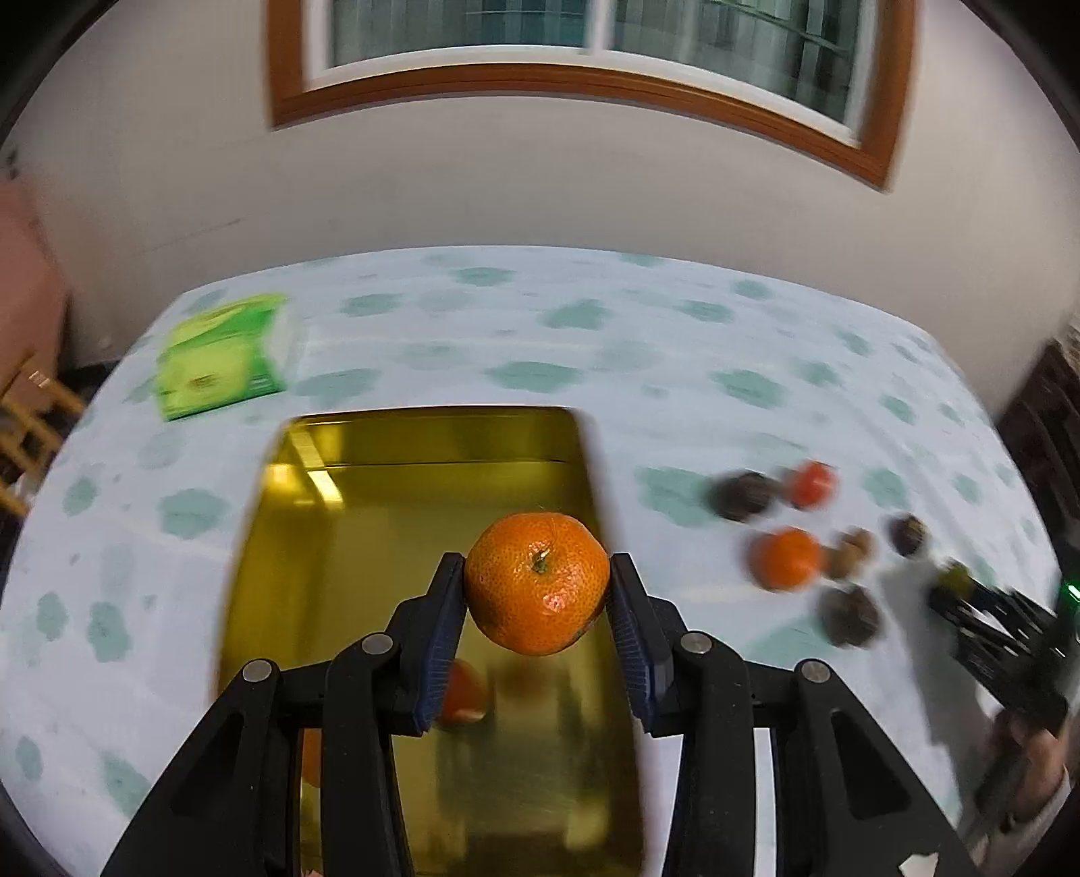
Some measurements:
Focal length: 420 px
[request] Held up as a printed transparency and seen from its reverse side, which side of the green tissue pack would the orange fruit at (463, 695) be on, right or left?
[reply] left
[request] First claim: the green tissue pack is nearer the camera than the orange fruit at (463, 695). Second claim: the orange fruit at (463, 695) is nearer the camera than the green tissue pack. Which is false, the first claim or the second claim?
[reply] the first claim
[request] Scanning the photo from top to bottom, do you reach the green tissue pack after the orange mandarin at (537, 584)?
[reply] no
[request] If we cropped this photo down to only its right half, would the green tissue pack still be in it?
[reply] no
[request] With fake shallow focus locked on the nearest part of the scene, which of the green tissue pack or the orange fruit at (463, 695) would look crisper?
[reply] the orange fruit
